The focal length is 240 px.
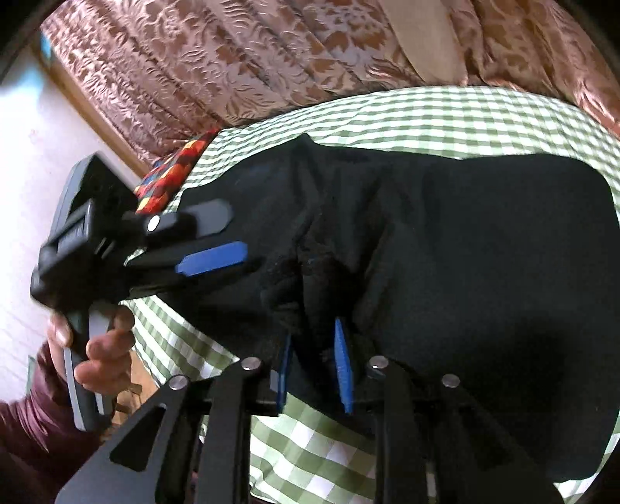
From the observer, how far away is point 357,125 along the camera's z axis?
301 mm

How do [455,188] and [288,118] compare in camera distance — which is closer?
[455,188]

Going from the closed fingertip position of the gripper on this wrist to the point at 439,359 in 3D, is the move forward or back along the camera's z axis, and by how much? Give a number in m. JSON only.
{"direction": "back", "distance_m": 0.034}

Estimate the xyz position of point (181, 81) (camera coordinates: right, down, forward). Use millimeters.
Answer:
(-330, -460, 419)

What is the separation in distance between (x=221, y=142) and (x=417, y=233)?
62.2cm

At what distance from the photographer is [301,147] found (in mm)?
246

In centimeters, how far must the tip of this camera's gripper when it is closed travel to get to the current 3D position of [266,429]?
8.6

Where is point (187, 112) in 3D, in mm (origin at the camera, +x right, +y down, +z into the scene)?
(-382, -461, 568)

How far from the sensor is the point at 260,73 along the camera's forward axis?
1.268ft

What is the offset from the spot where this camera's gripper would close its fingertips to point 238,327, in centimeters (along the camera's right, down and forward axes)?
(-5.4, 1.3, 3.6)

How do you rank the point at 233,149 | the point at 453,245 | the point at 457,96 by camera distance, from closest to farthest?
the point at 453,245, the point at 457,96, the point at 233,149

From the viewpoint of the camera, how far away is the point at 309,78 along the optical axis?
14.67 inches

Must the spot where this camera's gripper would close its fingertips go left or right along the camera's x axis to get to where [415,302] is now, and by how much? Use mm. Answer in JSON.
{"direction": "right", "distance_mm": 53}

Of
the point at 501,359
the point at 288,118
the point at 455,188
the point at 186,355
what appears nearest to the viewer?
the point at 501,359

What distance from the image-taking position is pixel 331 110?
1.199 feet

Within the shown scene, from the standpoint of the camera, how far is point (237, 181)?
0.296 metres

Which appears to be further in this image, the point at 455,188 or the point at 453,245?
the point at 455,188

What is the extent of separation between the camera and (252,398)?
64 millimetres

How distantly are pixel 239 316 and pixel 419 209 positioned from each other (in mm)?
145

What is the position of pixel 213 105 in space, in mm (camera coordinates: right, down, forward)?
(-254, -411, 498)

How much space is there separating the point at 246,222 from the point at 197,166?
1.493 ft

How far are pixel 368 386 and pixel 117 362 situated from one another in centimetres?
18.5

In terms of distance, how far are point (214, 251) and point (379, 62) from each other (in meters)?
0.423

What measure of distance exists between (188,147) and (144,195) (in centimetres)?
18.9

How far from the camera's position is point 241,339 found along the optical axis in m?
0.161

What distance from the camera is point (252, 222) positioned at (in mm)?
232

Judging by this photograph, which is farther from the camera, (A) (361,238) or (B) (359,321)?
(A) (361,238)
